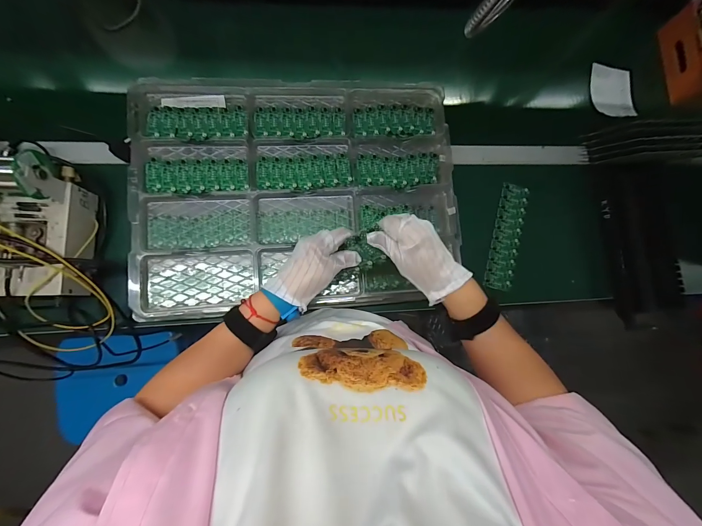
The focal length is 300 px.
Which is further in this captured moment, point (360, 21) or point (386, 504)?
point (360, 21)

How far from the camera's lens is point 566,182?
0.636 metres

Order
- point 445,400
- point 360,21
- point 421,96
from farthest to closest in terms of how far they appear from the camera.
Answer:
1. point 360,21
2. point 421,96
3. point 445,400

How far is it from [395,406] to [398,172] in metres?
0.439

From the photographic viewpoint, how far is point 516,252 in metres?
0.616

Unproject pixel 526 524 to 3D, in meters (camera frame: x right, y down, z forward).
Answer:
(0.096, 0.143, 0.163)

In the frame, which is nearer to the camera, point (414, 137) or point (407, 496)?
point (407, 496)

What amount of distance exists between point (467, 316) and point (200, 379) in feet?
0.968

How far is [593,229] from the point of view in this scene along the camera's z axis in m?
0.644

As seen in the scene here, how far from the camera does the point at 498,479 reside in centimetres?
18.1

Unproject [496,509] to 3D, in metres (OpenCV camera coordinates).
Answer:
(0.081, 0.137, 0.166)

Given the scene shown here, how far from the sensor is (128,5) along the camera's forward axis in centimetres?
66.7

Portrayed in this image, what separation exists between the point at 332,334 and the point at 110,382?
2.535 feet

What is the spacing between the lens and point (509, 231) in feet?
2.054

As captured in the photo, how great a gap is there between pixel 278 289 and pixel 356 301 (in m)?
0.191

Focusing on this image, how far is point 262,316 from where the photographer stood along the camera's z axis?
13.37 inches

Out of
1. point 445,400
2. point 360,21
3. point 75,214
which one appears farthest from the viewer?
point 360,21

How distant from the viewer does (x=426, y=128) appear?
570mm

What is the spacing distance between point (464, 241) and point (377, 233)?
464mm

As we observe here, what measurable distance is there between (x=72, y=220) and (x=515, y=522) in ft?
2.160

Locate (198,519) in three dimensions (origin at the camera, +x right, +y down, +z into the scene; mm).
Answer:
(-77, 130, 152)

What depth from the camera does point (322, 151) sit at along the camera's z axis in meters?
0.540
